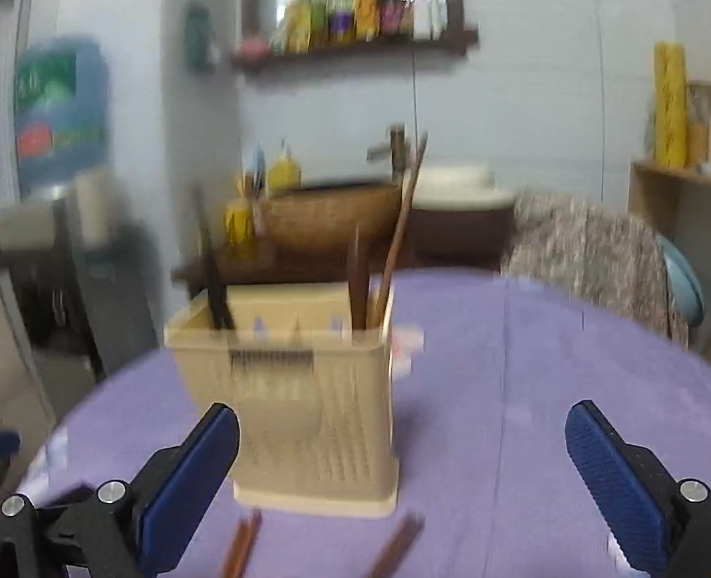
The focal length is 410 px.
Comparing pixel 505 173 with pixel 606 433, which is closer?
pixel 606 433

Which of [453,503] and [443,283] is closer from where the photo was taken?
[453,503]

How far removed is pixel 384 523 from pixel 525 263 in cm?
65.8

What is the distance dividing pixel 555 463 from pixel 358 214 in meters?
0.683

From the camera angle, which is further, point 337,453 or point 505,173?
point 505,173

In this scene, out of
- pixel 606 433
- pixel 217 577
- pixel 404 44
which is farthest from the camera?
pixel 404 44

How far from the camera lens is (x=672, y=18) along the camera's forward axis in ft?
2.627

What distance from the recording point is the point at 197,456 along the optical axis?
0.285 ft

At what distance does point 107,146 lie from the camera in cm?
93.7

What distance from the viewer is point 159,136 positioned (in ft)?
2.986

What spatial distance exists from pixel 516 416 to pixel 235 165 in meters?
1.194

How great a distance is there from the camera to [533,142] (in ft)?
3.580

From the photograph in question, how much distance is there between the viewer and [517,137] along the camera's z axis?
1097 millimetres

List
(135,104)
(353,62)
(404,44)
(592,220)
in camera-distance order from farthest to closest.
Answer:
(353,62) > (404,44) > (135,104) > (592,220)

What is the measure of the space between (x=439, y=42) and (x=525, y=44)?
266 mm

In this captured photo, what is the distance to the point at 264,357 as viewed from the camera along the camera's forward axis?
22.7cm

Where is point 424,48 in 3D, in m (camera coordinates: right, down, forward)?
(0.186, -0.716, 1.053)

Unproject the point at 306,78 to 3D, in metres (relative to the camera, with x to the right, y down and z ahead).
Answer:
(-0.170, -0.663, 1.168)

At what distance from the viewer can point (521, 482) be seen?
10.90 inches

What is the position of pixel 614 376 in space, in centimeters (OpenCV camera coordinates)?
(27.8, 9.7, 37.2)

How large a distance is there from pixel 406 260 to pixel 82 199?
757 millimetres

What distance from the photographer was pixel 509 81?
1.042m

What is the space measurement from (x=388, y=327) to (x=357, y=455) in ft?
0.299
